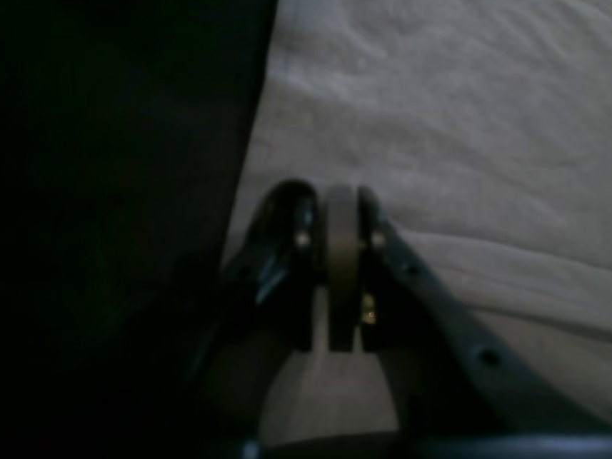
[request] Find the real distance, not the image one, between pixel (535, 333) and the doubled hem ridge @ (582, 269). I need it in meters. Return JSON.
[reply] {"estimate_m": 0.049}
[request] Compute the depth of the doubled hem ridge @ (582, 269) in camera coordinates. I need it in meters. Return JSON.
[reply] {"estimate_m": 0.190}
[request] Pixel (535, 333) is how far from the camera (meters)? Return JSON.
[reply] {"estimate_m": 0.171}
[request] Compute the depth of pixel (261, 190) in camera coordinates. I need it in meters. Return JSON.
[reply] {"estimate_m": 0.165}
[request] From the viewpoint of this shot, is pixel (313, 74) under 0.36 meters away? Return JSON.
[reply] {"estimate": true}
[request] What distance is there between pixel (502, 241) and pixel (261, 190) (meters)? Return JSON.
[reply] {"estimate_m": 0.117}
[request] closer one? pixel (158, 274) / pixel (348, 70)
Return JSON.
[reply] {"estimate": "pixel (158, 274)"}
[request] distance camera pixel (502, 241)
I need it in meters. Return JSON.
[reply] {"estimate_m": 0.182}
